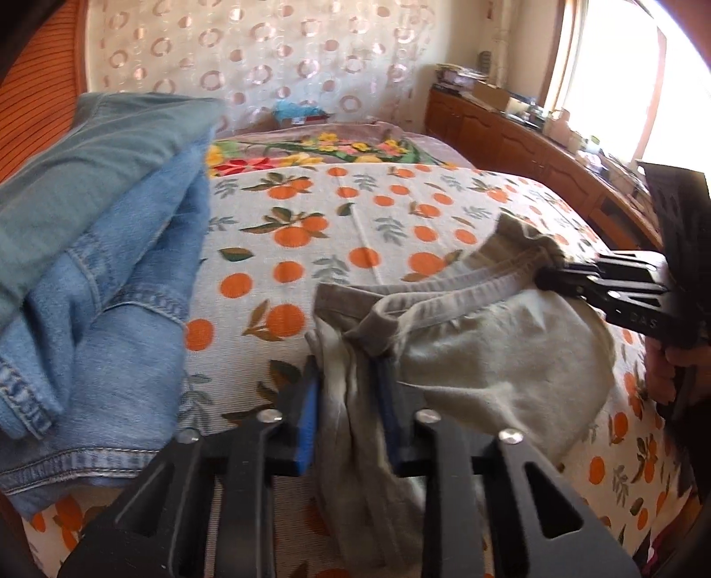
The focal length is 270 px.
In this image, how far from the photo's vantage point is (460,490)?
48 millimetres

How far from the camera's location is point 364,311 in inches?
5.27

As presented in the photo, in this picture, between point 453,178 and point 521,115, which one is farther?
point 521,115

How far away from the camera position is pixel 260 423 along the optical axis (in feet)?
0.241

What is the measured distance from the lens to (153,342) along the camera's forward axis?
9.9 centimetres

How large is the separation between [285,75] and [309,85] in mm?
185

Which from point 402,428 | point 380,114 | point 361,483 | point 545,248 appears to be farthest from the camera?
point 380,114

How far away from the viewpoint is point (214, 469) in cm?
6.2

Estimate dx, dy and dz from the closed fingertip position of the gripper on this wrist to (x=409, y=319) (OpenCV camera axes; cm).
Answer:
(3.0, -2.5, 0.2)

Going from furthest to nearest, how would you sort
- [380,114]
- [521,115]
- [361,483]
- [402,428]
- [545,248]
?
[380,114] → [521,115] → [545,248] → [361,483] → [402,428]

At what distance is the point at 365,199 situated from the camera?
23.7cm

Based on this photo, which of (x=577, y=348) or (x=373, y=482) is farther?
(x=577, y=348)

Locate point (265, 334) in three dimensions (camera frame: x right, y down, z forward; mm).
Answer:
(-45, 18, 142)

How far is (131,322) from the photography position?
0.094m

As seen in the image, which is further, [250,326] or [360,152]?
[360,152]

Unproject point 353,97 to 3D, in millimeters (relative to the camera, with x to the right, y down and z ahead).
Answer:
(35, -1416, 1540)

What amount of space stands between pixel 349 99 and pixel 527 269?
1955 mm

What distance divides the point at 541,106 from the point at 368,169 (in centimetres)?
191.3

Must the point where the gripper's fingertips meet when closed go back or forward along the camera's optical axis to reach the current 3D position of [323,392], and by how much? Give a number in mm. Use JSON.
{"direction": "back", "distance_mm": 19}

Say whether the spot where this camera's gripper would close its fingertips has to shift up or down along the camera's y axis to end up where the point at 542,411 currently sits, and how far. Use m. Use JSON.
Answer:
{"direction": "down", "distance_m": 0.024}

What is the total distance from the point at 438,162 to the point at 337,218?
1.002m

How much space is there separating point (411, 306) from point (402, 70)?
83.48 inches

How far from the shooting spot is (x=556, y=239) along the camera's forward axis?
24.8 cm

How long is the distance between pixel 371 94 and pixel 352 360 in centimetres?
206.0

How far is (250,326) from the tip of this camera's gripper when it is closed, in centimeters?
5.9

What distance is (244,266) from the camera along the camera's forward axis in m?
0.172

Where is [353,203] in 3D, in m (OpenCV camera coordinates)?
(0.004, -0.083, 0.229)
